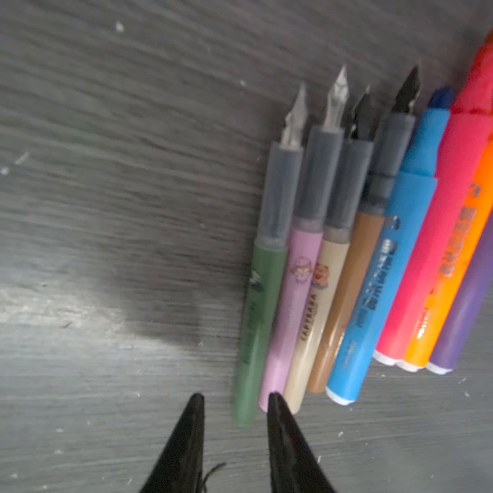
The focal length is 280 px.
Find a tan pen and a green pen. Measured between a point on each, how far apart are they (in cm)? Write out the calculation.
Tan pen: at (399, 122), depth ≈ 9.0 cm
Green pen: at (270, 245), depth ≈ 9.4 cm
Difference in the image plane ≈ 5.6 cm
Depth difference = 9.4 − 9.0 = 0.4 cm
Straight-line distance = √(difference in the image plane² + depth difference²) = √(5.6² + 0.4²) = 5.6 cm
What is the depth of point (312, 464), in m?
0.07
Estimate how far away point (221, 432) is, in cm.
13.1
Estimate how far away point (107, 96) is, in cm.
7.3
